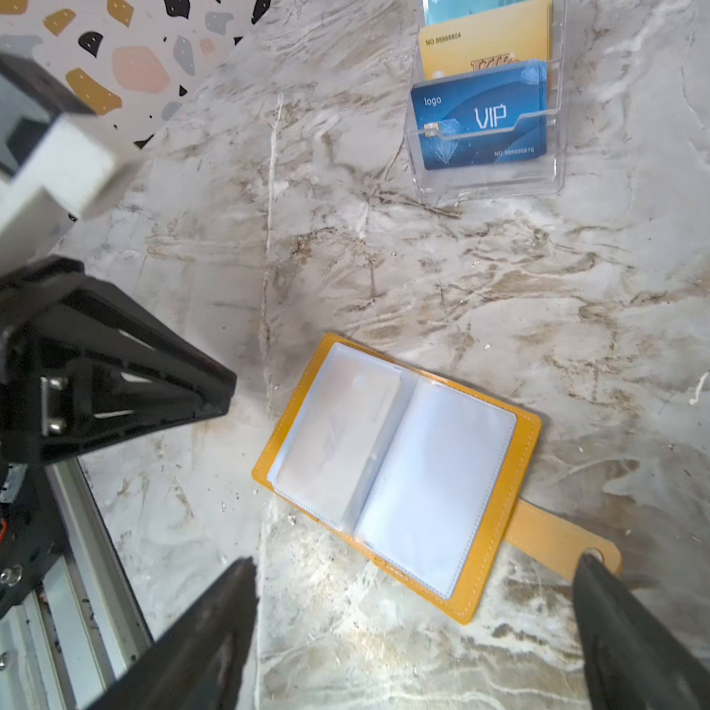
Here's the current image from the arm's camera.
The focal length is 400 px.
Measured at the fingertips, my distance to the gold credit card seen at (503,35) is 30 centimetres.
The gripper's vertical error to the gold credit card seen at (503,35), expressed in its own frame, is 14 centimetres up.
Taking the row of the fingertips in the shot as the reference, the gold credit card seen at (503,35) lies above it.
